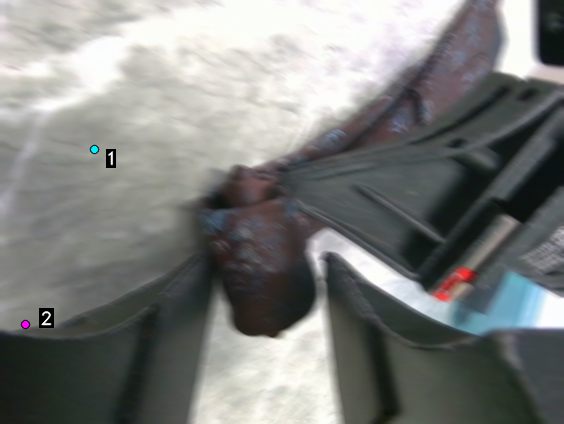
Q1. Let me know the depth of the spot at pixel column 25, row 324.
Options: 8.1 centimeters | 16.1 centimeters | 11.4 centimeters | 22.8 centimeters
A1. 11.4 centimeters

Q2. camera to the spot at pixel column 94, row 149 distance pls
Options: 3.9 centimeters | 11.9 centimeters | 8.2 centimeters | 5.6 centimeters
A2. 11.9 centimeters

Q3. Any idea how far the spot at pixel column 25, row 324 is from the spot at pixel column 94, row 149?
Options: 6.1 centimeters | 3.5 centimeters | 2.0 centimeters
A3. 6.1 centimeters

